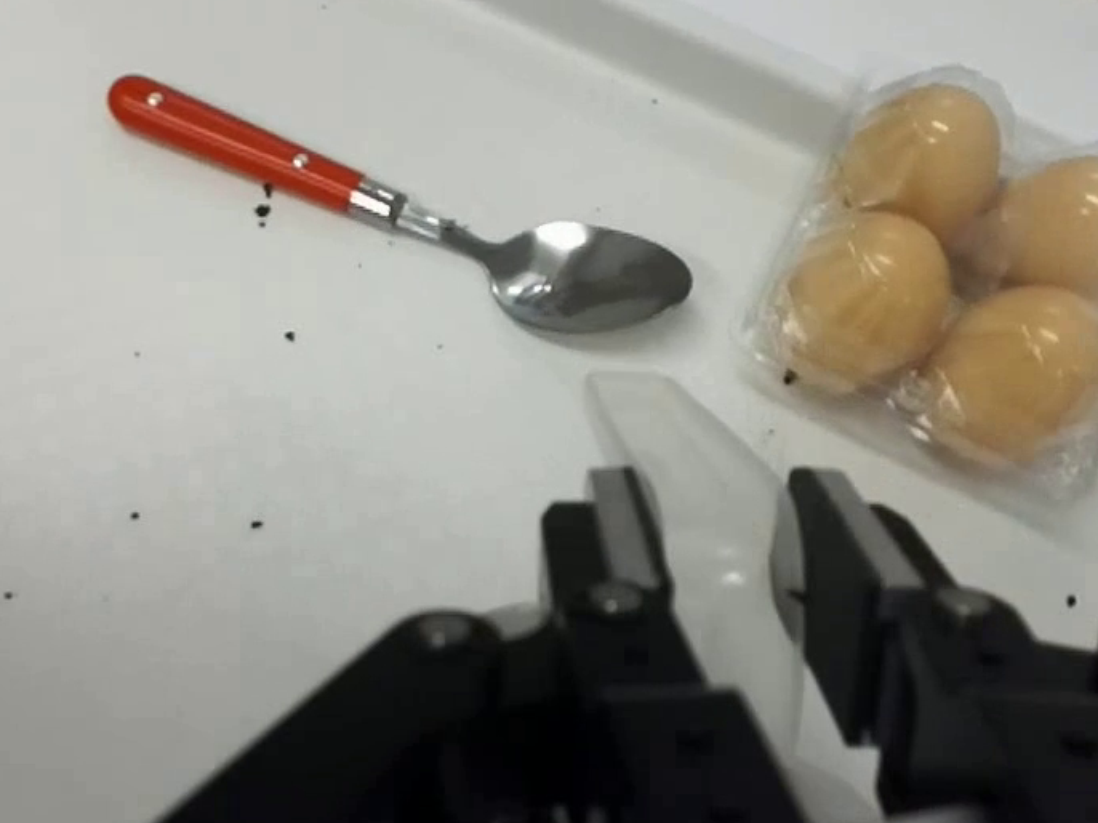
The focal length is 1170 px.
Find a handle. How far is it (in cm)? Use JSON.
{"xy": [157, 112], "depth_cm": 35.7}
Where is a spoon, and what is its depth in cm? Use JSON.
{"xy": [585, 276], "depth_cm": 35.0}
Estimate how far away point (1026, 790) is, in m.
0.093
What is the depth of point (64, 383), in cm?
34.1
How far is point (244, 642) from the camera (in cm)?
32.1
